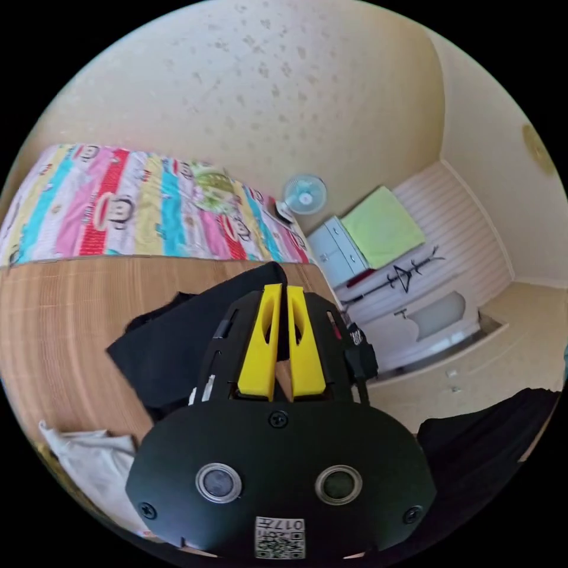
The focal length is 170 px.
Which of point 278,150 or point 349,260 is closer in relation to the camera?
point 278,150

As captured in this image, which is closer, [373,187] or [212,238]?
[212,238]

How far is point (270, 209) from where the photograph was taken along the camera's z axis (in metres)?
1.360

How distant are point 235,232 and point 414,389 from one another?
210.9 cm

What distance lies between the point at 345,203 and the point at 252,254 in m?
1.859

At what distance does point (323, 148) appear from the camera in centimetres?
114.7

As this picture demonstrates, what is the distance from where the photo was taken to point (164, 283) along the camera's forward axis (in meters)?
0.480

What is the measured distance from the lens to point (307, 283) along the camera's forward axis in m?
1.191

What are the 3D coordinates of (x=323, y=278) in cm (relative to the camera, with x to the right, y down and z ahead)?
(30.8, -9.5, 140.2)

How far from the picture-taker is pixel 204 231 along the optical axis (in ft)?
2.426

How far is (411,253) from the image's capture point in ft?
6.611

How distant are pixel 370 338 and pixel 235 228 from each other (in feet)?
8.243

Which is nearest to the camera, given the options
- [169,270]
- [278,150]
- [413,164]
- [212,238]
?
[169,270]

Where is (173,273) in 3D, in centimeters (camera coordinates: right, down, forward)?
(-41.4, -5.9, 51.9)

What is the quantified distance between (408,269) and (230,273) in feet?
8.052

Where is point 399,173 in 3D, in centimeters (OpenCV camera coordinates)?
(165.3, -172.6, 175.5)

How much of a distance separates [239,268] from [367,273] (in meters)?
2.140

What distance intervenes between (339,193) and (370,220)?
0.634 meters

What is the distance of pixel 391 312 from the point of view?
224.5cm

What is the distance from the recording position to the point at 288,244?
127.7 cm

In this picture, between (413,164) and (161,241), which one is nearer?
(161,241)

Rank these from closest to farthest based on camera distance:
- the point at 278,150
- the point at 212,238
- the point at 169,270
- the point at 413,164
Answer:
the point at 169,270, the point at 212,238, the point at 278,150, the point at 413,164

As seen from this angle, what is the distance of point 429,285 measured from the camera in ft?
6.321
